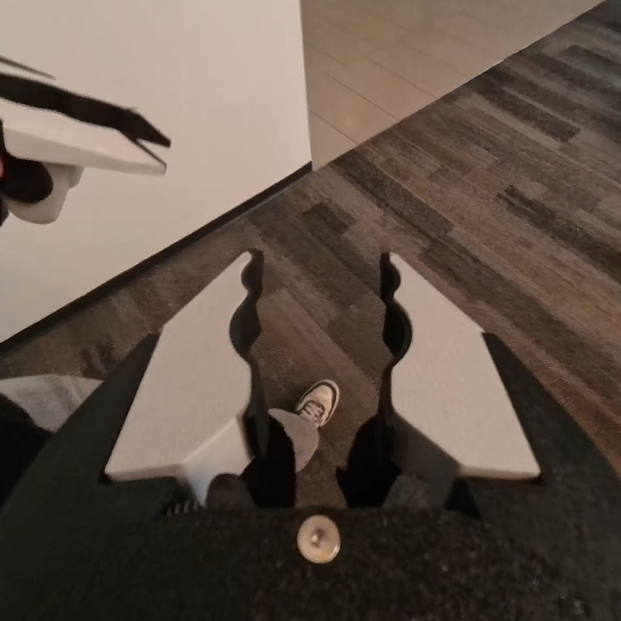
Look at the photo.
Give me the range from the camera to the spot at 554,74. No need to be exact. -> 202 cm.
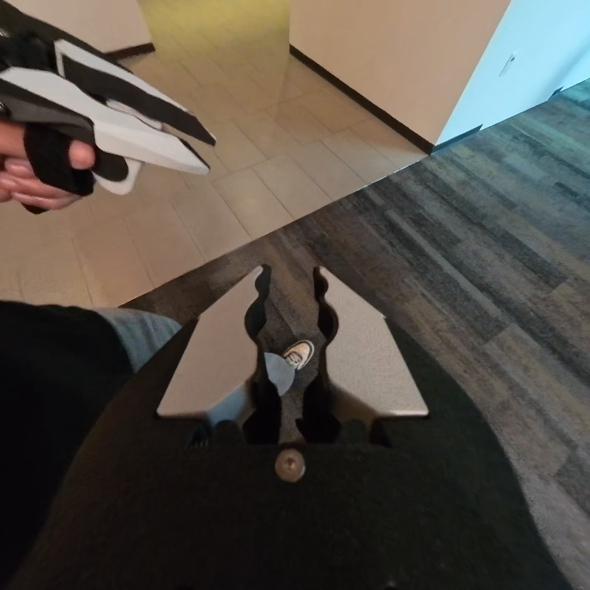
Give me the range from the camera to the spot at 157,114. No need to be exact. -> 18 cm.
